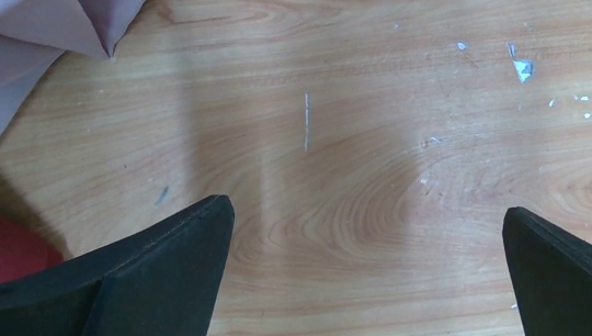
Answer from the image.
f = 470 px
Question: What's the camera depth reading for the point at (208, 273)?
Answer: The point at (208, 273) sits about 14 cm away.

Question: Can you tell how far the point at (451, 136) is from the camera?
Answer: Somewhere near 19 cm.

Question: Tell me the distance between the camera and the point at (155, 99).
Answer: Estimated at 19 cm.

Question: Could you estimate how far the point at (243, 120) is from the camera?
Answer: Roughly 19 cm from the viewpoint.

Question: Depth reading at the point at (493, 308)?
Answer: The point at (493, 308) sits about 21 cm away.

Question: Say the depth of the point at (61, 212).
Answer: Looks like 20 cm.

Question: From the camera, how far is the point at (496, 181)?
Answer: Around 20 cm.

